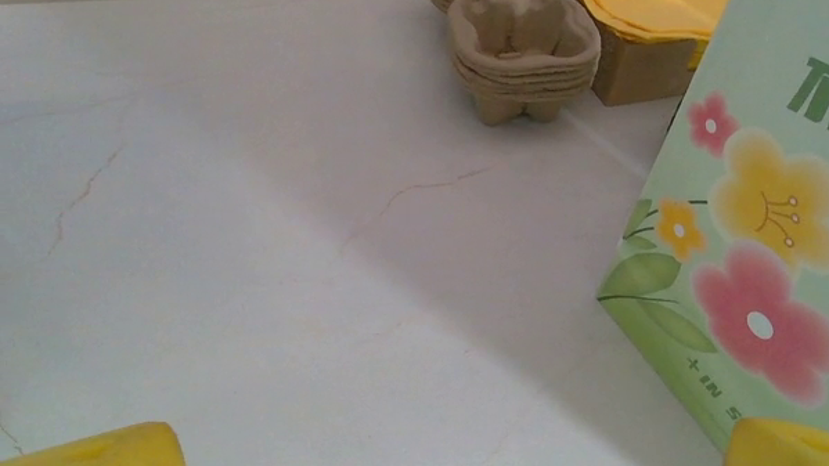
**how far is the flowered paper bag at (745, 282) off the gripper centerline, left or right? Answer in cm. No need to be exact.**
12 right

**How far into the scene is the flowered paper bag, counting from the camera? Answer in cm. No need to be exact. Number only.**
22

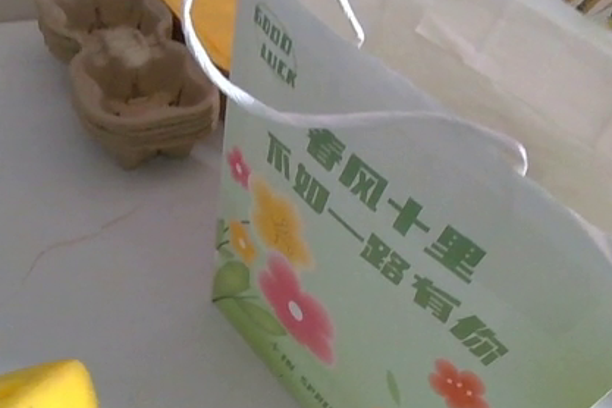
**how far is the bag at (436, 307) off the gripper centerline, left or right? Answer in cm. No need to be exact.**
3 right

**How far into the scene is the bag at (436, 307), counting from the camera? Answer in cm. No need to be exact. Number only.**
23

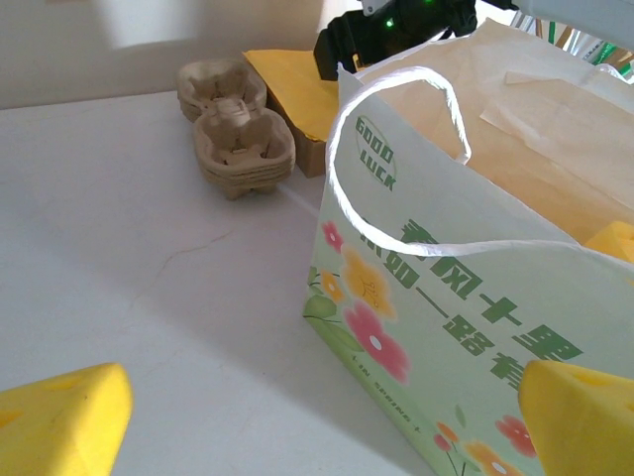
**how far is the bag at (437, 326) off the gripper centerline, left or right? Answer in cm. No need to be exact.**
6 right

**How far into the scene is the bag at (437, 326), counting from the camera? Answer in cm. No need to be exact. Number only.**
20

